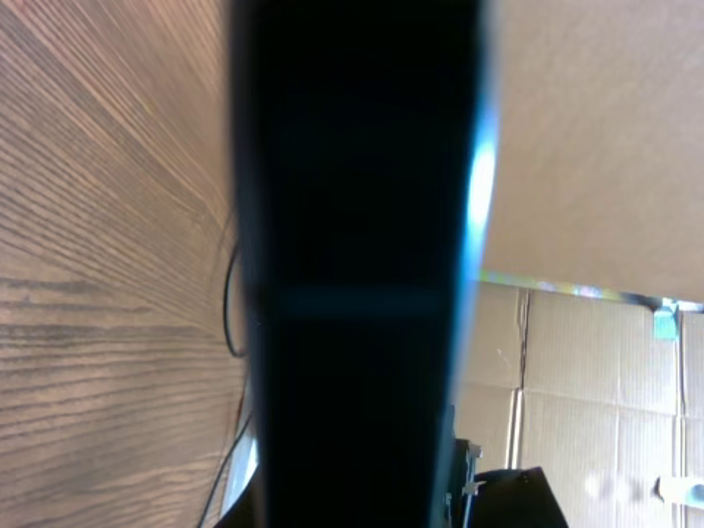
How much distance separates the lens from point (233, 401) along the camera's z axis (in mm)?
553

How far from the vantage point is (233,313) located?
0.518m

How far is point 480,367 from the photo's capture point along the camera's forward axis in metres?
0.979

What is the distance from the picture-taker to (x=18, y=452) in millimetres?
233

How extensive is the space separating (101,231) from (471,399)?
0.842 meters

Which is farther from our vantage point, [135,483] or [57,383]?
[135,483]

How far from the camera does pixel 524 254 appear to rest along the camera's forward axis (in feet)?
2.812

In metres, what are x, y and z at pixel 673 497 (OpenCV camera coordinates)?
(0.599, 0.435, 0.884)

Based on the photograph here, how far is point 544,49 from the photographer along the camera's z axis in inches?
16.03

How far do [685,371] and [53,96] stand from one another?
1.115m

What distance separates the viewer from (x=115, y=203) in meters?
0.284

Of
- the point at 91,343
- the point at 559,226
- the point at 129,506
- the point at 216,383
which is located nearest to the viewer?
the point at 91,343

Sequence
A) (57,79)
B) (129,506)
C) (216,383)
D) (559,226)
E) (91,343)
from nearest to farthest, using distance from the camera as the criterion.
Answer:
(57,79) < (91,343) < (129,506) < (216,383) < (559,226)

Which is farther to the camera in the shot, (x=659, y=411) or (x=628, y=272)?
(x=659, y=411)

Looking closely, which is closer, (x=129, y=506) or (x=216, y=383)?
(x=129, y=506)

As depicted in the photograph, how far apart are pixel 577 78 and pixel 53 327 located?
45.3 centimetres

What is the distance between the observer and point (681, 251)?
0.733 m

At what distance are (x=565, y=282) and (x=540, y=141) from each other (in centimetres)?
51.6

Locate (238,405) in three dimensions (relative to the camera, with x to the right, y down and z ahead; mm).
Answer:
(-138, 171, 573)

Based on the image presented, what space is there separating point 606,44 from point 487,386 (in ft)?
2.363

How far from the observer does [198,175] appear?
1.280 ft

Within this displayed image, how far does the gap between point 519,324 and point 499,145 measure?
0.545 metres

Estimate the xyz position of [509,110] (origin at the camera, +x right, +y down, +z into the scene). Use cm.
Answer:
(16.1, -15.7, 48.8)
